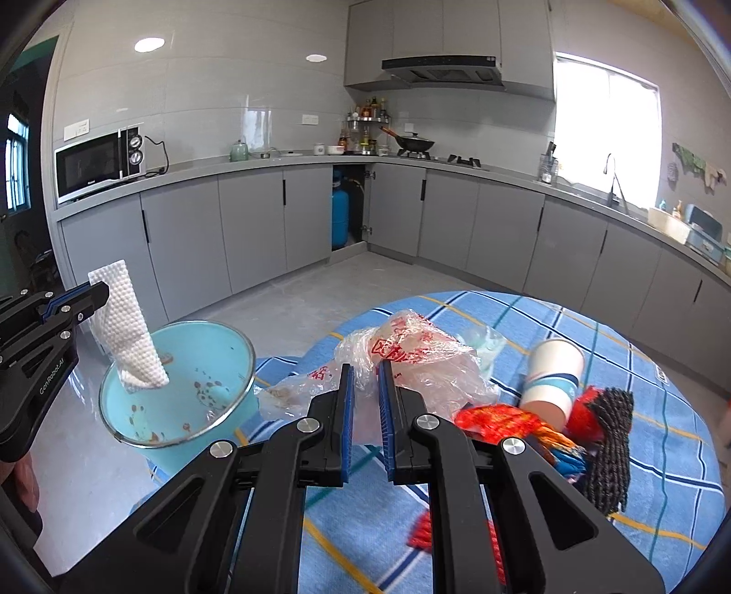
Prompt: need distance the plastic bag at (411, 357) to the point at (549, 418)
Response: 17.9 cm

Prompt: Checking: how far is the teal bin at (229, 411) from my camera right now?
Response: 24.0 cm

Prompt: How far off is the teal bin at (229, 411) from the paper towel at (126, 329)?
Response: 12.8 cm

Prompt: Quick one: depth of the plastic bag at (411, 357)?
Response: 12.7 cm

